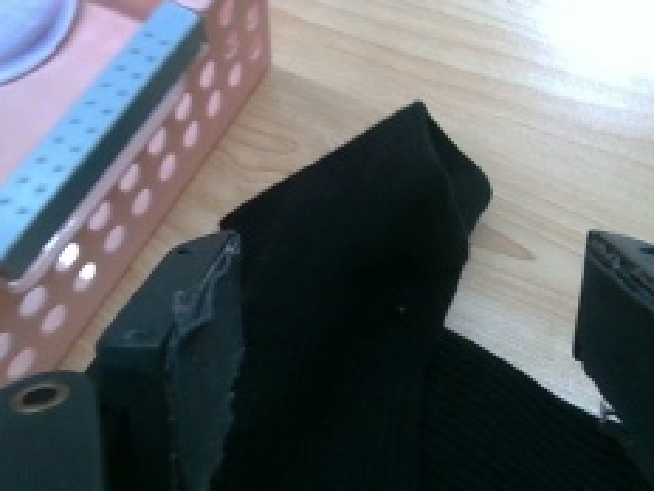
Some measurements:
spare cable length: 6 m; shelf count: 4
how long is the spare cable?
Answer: 6 m
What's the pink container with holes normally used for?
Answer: It's normally used for holding and organizing small items.
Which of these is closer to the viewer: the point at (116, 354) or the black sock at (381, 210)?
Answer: The point at (116, 354)
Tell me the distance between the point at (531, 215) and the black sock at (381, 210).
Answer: 6.5 cm
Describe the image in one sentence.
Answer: A gripper's dark, worn fingers are positioned around a piece of black ribbed fabric on a light wood-grain surface, with part of a pink perforated basket at the upper left.
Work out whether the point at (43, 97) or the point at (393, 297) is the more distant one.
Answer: The point at (43, 97)
